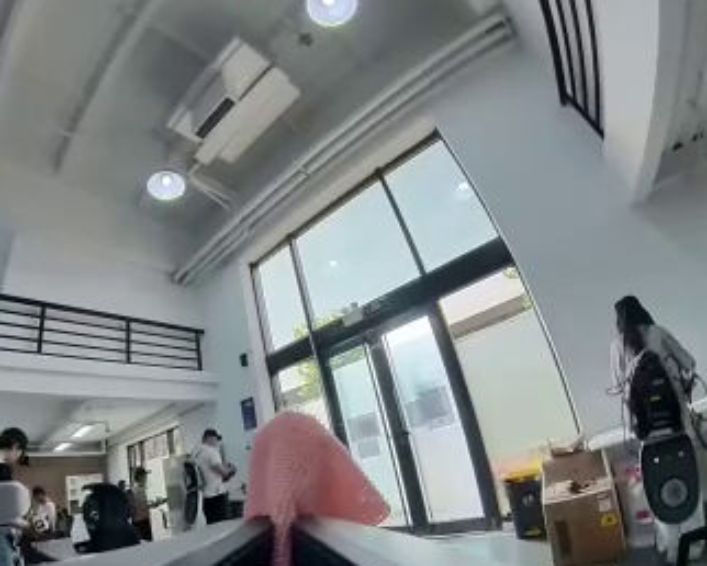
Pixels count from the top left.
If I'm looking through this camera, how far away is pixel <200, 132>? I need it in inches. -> 132.3 inches
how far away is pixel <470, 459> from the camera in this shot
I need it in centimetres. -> 285.8 centimetres
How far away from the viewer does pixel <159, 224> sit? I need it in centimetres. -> 546.3 centimetres
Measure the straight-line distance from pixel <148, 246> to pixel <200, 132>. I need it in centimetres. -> 271.8 centimetres
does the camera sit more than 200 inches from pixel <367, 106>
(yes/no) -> No
